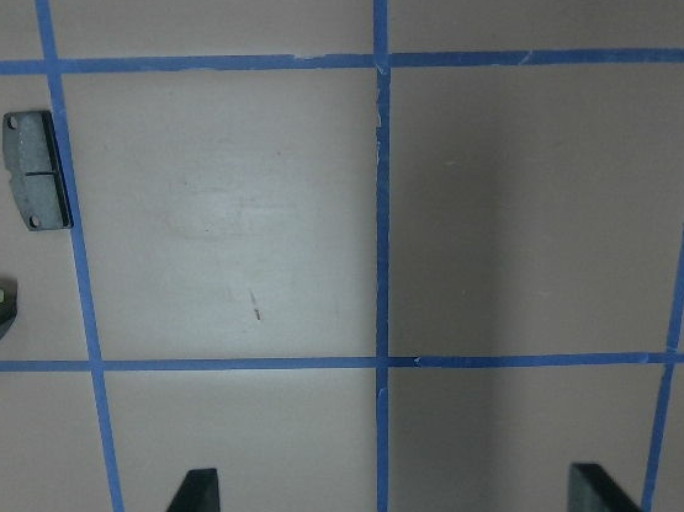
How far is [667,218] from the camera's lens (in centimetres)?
44.4

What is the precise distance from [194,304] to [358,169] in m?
0.172

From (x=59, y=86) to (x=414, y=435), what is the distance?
0.397 metres

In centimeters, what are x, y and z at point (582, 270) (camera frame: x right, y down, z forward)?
(19.2, 1.1, 45.6)

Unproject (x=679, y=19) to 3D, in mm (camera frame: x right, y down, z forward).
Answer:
(240, -168, 407)

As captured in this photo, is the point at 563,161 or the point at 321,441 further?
the point at 321,441

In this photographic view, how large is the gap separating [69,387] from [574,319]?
0.428 metres

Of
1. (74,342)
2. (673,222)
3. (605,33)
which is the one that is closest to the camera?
(605,33)

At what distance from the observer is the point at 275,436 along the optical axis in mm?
497

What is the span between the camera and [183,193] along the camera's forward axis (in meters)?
0.443

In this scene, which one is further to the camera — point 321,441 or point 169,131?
point 321,441

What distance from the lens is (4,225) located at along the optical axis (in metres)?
0.450

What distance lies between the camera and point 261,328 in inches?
18.54

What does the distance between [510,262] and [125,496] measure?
39.9cm

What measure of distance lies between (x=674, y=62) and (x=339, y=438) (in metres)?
0.395

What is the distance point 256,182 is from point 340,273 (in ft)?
0.318

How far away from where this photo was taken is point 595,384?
0.481 meters

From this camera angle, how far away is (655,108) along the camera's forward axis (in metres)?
0.423

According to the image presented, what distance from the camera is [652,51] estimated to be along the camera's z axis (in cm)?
41.3

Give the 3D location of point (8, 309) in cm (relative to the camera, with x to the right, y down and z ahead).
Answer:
(-26.7, 4.3, 45.7)

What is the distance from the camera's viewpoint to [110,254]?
17.94 inches

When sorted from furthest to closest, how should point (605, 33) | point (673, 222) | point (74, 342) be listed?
1. point (74, 342)
2. point (673, 222)
3. point (605, 33)

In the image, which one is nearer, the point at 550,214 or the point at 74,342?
the point at 550,214
